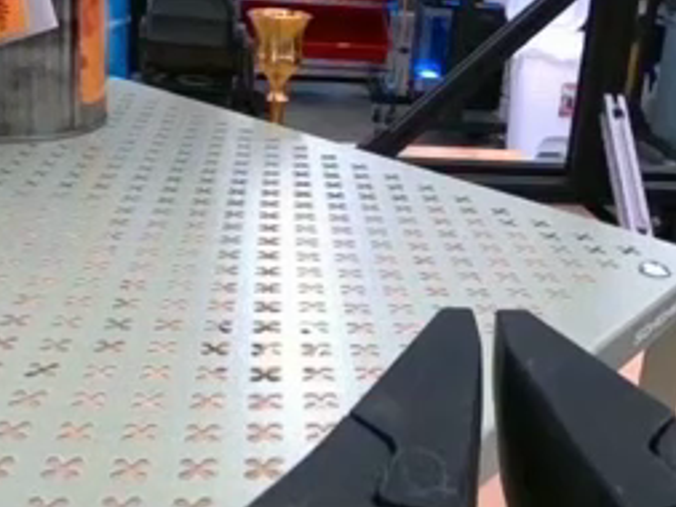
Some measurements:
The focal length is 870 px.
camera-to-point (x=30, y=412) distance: 16.8 centimeters
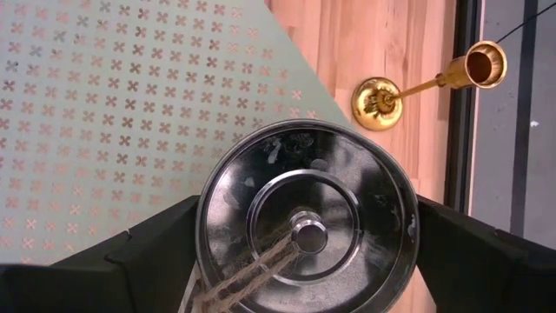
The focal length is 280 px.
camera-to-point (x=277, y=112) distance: 18.8 centimeters
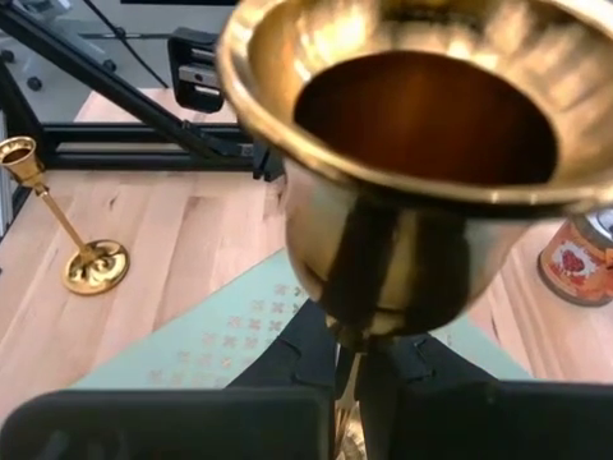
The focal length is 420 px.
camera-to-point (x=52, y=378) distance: 35.6 centimeters
